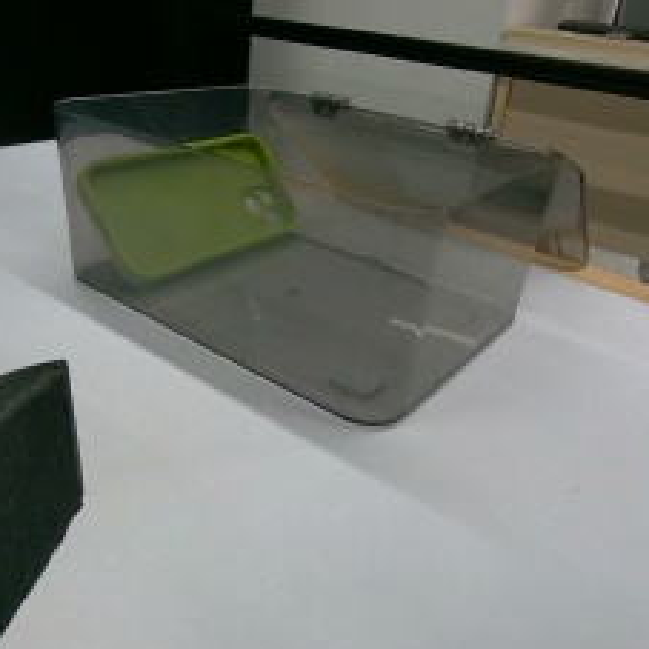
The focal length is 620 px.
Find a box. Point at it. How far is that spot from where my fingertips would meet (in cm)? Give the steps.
Where the fingertips would meet: at (365, 389), depth ≈ 11.2 cm
Box: at (318, 230), depth ≈ 24.2 cm
Ahead = object depth - fingertip depth = 24.2 - 11.2 = 13.0 cm
Right of the fingertips ≈ -0.8 cm
Down from the fingertips ≈ -5.3 cm
Straight-line distance = √(ahead² + right² + down²) = √(13.0² + (-0.8)² + (-5.3)²) = 14.1 cm
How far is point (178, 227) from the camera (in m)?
0.292
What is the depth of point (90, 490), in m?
0.224
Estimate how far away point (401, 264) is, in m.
0.232
